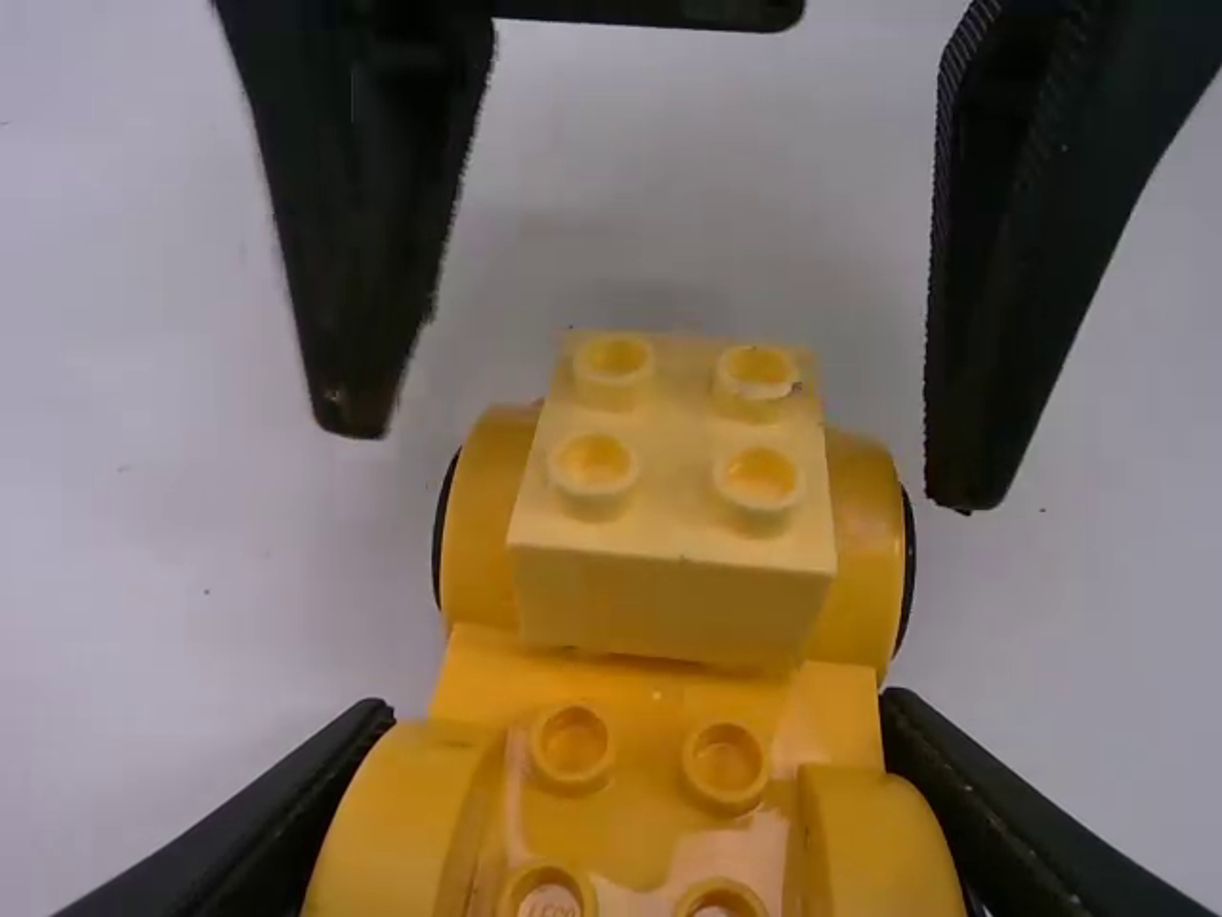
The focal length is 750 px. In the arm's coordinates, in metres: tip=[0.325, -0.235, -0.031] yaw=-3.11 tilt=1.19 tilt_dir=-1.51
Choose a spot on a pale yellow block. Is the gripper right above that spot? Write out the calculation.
Pale yellow block: at (669, 503)
Spot straight below the gripper: (631, 736)
Error right in the image ≈ 0.006 m
Error up in the image ≈ 0.010 m
Image right, in the arm's axes = (cos(yaw), sin(yaw)) = (cos(-3.11), sin(-3.11)) = (-1.000, -0.032)
Image up, in the arm's axes = (-sin(yaw), cos(yaw)) = (0.032, -1.000)
Move = error right × image right + error up × image up = 0.006 × (-1.000, -0.032) + 0.010 × (0.032, -1.000) = (-0.006, -0.010) m
Goal = tip + move = (0.325, -0.235) + (-0.006, -0.010) = (0.319, -0.245) m
Distance to move = √((-0.006)² + (-0.010)²) = 0.012 m
Lined up (within 0.02 m)? 0.012 < 0.02, so yes
